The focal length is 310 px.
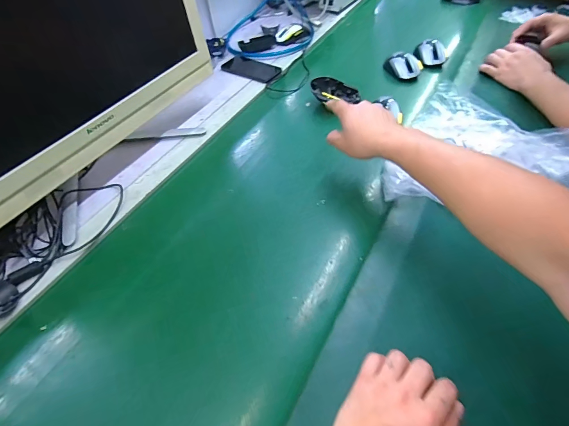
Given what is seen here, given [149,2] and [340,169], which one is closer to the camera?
[340,169]

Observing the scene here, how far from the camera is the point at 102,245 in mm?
516

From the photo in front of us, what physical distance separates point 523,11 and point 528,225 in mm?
981

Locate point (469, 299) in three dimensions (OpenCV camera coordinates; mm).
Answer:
(238, 111, 393)

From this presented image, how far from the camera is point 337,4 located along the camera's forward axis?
0.95 m

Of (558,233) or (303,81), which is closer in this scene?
(558,233)

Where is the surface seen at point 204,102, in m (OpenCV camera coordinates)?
(-0.199, -0.275, 0.758)

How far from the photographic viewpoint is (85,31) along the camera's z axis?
0.61 metres

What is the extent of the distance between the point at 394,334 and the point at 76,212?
0.56 metres

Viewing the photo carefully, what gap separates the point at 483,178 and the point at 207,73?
580mm

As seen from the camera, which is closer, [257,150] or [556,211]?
[556,211]

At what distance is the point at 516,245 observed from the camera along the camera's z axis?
307 mm

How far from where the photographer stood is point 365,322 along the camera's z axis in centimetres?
40.5

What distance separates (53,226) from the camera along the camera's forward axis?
520 mm

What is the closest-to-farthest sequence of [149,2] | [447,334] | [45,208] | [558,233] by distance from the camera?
1. [558,233]
2. [447,334]
3. [45,208]
4. [149,2]

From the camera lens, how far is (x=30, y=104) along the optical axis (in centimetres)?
51.5

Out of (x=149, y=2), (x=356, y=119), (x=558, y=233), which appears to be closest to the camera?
(x=558, y=233)

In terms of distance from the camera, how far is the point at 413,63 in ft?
2.46

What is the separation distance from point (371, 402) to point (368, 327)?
4.24 inches

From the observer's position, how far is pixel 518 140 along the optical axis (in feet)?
1.79

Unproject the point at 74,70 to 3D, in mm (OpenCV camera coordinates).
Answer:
(-406, -275, 589)

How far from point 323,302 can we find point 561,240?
10.56 inches

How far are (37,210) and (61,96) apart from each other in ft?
0.72
